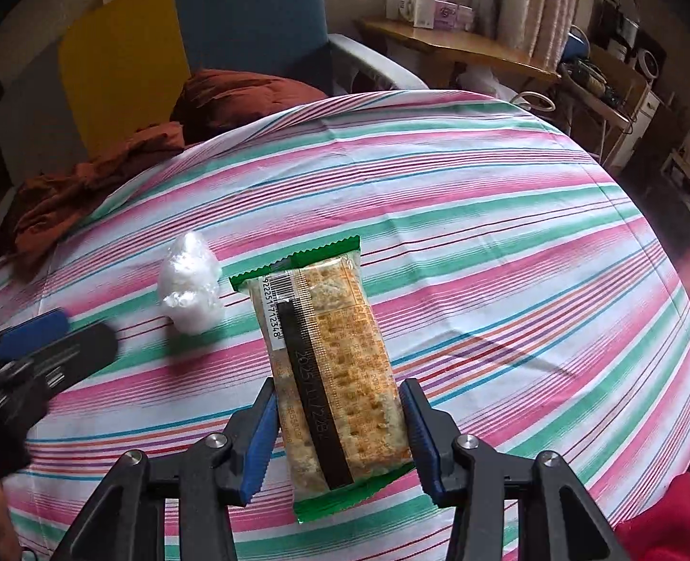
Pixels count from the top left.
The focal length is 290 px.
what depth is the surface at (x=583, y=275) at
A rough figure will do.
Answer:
The camera is 8 in from the surface at (x=583, y=275).
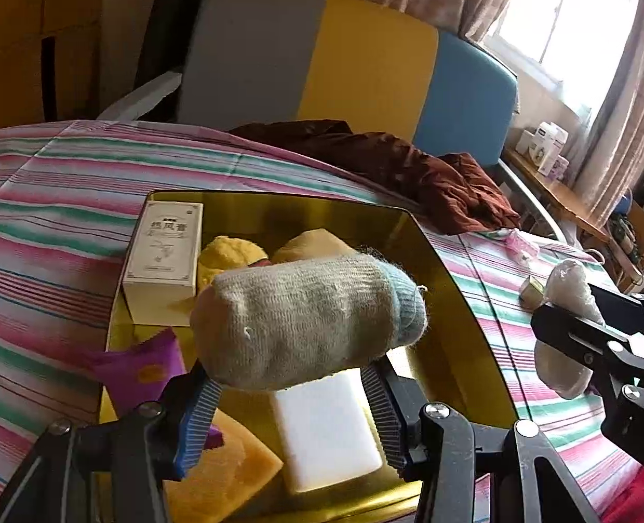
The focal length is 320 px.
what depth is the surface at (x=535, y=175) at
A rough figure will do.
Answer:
The camera is 42 in from the surface at (x=535, y=175).
